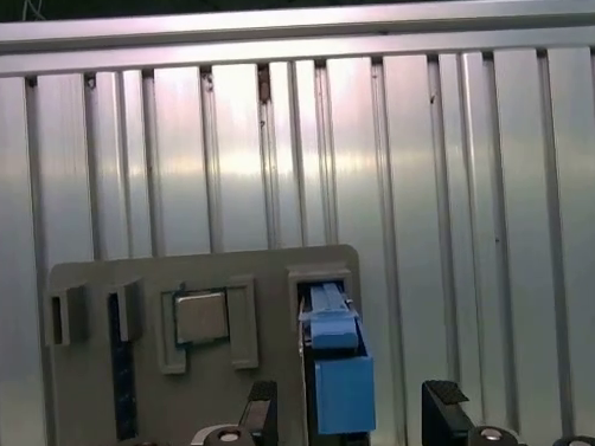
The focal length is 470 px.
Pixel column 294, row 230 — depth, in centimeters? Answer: ~32.8 cm
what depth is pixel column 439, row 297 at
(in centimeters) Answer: ~32.7 cm
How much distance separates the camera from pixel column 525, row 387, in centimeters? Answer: ~32.6 cm
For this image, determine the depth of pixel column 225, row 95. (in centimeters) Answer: ~32.9 cm
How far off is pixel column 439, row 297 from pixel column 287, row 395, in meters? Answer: ~0.125 m
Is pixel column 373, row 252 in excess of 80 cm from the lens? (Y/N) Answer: N
